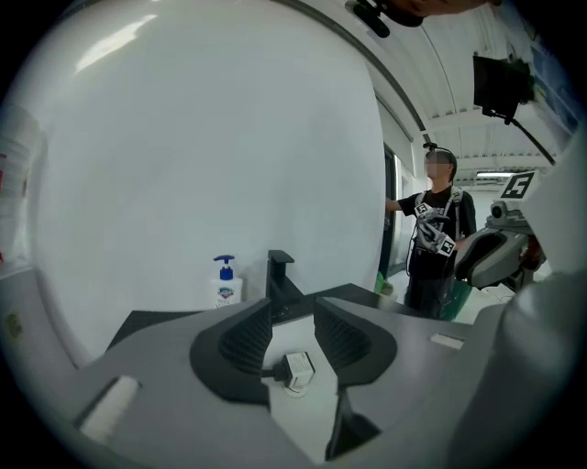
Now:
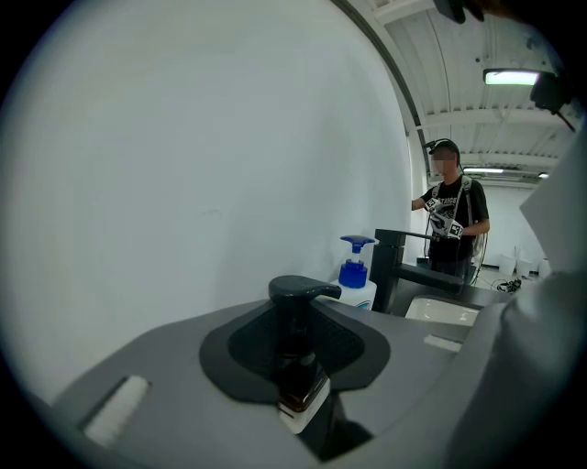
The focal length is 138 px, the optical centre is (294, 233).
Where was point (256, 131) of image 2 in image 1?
[186, 209]
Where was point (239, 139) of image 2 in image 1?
[179, 215]
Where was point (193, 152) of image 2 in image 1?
[164, 223]
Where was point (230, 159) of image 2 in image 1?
[177, 224]
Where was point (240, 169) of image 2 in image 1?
[181, 227]
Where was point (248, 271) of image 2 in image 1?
[185, 264]
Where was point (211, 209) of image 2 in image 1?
[172, 242]
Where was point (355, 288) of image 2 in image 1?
[222, 279]
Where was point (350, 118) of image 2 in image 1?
[259, 171]
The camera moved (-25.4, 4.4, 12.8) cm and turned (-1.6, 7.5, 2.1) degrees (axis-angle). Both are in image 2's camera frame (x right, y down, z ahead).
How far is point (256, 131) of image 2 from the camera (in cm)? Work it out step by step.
In image 1: (186, 209)
Lens distortion: too large to triangulate
Estimated depth ~ 11.2 cm
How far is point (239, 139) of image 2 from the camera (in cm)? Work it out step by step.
In image 1: (179, 215)
Lens distortion: too large to triangulate
Estimated depth ~ 10.4 cm
